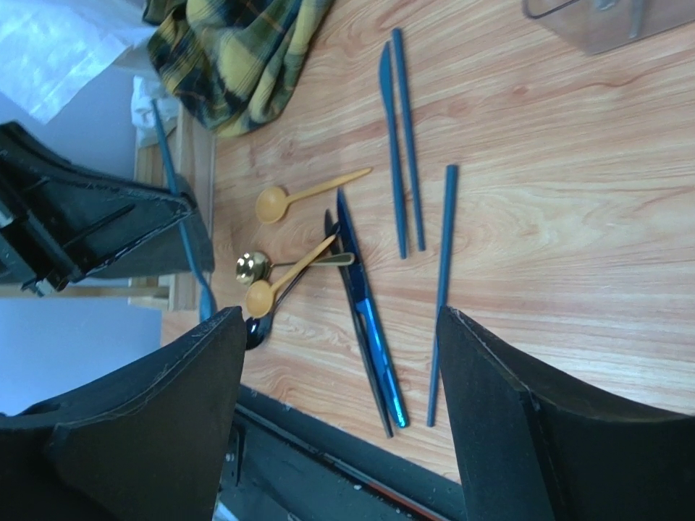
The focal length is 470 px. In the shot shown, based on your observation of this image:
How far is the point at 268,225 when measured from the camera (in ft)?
1.780

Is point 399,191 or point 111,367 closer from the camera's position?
point 399,191

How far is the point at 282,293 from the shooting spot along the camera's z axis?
49.9 centimetres

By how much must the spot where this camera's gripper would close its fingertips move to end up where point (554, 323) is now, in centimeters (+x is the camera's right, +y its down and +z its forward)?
(12.3, 2.0, 12.2)

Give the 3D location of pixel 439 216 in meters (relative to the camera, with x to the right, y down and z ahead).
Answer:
(0.068, -0.032, 0.344)

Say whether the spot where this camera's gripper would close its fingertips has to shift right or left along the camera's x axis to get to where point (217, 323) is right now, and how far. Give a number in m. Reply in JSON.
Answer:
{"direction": "left", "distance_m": 0.031}

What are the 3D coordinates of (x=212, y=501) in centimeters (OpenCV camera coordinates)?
(-3.2, 5.8, 11.1)

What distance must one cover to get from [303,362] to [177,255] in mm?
201

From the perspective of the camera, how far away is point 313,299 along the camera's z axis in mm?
463

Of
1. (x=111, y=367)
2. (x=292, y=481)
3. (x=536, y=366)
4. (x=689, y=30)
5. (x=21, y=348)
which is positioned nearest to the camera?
(x=536, y=366)

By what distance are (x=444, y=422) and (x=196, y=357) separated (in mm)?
268

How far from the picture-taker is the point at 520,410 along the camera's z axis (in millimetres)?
76

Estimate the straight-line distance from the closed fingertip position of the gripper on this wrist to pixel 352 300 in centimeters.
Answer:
26.3

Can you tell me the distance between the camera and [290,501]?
46.9 centimetres

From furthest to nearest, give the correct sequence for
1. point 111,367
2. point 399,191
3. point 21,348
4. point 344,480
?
point 111,367
point 21,348
point 344,480
point 399,191

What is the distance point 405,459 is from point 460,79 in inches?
11.63

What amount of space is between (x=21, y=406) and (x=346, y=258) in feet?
2.160

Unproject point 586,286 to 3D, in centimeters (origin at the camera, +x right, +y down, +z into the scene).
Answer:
(13.2, 1.5, 26.0)

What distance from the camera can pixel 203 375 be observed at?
0.104 meters

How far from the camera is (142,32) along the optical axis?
62.4cm

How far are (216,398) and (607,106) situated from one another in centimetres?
25.4

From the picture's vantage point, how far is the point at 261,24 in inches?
19.26

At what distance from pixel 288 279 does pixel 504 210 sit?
0.851 feet

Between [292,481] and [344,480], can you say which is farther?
[292,481]

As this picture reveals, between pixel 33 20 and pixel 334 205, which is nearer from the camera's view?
pixel 334 205

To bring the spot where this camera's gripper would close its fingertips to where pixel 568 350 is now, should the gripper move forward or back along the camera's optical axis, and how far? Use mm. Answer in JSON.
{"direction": "forward", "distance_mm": 116}

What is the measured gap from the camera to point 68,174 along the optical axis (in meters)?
0.280
